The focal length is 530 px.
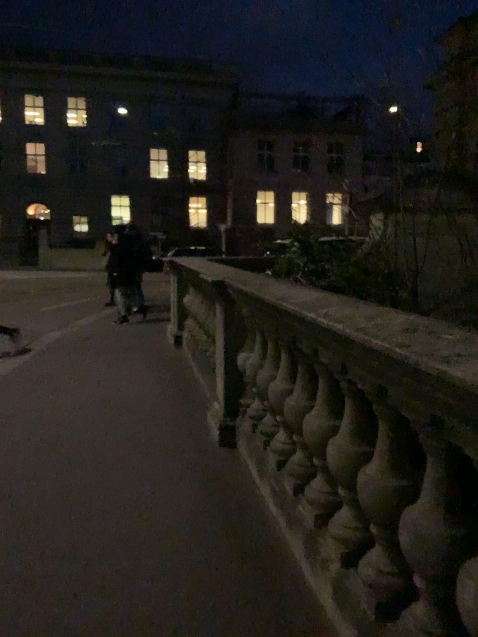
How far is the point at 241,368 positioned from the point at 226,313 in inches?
15.6

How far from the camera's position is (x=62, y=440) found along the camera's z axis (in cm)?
341

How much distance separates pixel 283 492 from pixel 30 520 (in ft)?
3.84

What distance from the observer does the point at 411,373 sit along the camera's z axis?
3.84ft

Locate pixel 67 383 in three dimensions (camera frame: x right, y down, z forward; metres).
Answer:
(-1.51, 0.63, 4.71)

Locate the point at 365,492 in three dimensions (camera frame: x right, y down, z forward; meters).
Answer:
(0.37, 0.53, 1.57)

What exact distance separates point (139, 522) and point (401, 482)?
1360mm

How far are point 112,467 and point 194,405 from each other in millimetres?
1134

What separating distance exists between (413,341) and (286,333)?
1201 mm

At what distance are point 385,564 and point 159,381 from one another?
3.37 m

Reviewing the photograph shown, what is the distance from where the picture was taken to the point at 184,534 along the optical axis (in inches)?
90.9

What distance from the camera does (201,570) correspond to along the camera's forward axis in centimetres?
207

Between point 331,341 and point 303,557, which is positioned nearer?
point 331,341

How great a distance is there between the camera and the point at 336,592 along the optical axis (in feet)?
5.85

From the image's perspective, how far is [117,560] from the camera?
2.14 meters

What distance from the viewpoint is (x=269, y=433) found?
275 cm

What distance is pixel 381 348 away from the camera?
1.22 meters

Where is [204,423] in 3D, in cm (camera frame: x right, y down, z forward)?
(-23, 77, 368)

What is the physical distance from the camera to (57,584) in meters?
2.00
